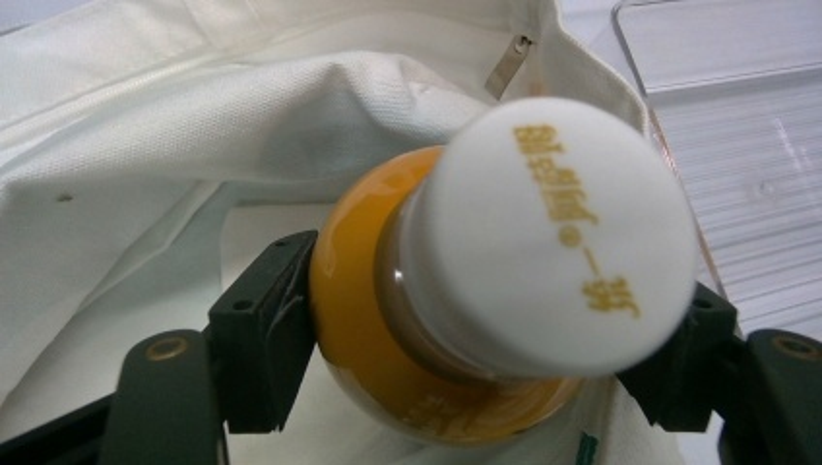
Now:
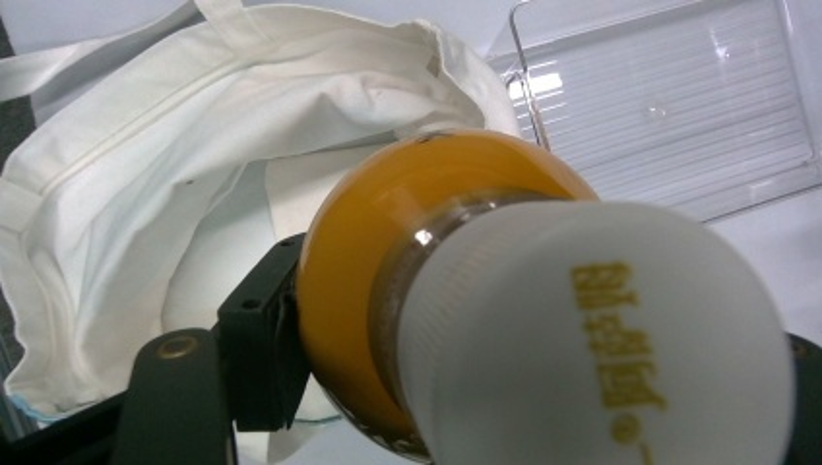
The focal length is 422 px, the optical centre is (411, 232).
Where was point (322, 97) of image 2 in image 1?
[335, 72]
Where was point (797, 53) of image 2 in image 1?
out of view
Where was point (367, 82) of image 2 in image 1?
[408, 71]
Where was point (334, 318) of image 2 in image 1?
moved
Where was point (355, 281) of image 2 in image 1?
moved
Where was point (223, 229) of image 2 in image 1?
[140, 311]
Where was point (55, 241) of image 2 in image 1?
out of view
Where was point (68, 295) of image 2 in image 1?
out of view
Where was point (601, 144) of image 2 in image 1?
[697, 227]
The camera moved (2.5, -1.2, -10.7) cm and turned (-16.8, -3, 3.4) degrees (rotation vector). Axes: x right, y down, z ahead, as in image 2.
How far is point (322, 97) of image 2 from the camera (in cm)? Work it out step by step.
Same point in image 1: (335, 72)
Lens distortion: small
Corrected for the turn = (335, 72) rotated by (16.8, 3, -3.4) degrees = (331, -84)
Parallax in y = -84 - 97 = -181 px
Pixels from centre = -84 - 232 = -316 px
Depth = (focal length · move down - pixels from centre · move ahead) / parallax = (422 · (-1.2) - (-316) · (-10.7)) / (-181) = (-506.4 - 3381.2) / (-181) = -3887.6 / (-181) = 21.5 cm
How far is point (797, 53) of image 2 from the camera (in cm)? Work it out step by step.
Same point in image 1: out of view, so can't triangulate
Depth by eye ≈ 33.5 cm
